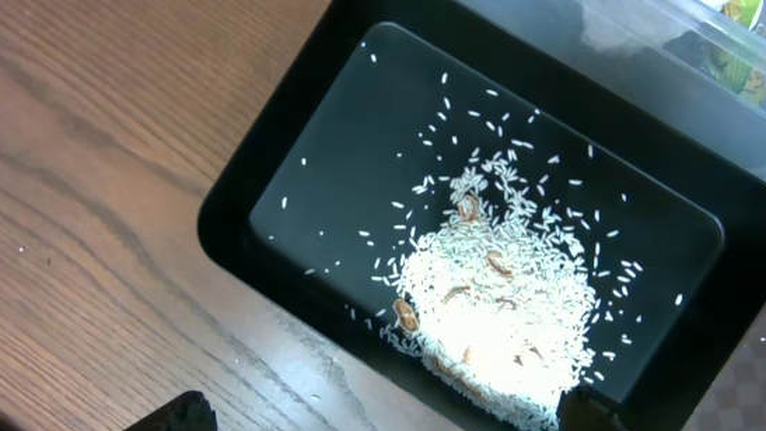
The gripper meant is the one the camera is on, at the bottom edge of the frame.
Operator: What is the fingertip distance to the black tray at (339, 193)? No need to be exact.
Robot: about 199 mm
